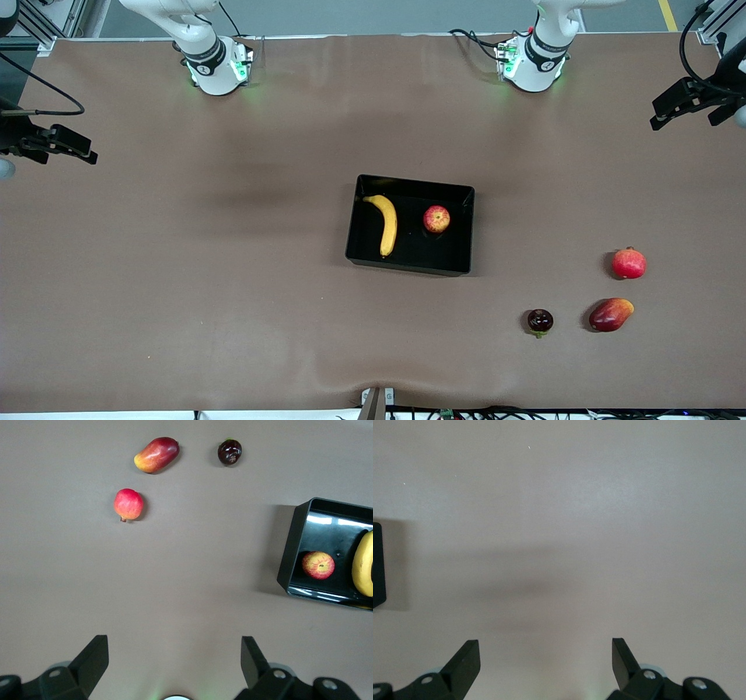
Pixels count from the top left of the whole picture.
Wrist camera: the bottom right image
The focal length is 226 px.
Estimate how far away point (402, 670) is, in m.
0.668
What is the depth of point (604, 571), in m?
0.594
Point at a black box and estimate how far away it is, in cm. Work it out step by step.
Location: (378, 566)
Edges: (379, 523), (379, 604)
Span in pixels = 604 - 523 = 81 px
Real span ≈ 21.6 cm
Depth = focal length × real span / span in pixels = 226 × 21.6 / 81 = 60.3 cm
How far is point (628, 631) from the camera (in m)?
0.622
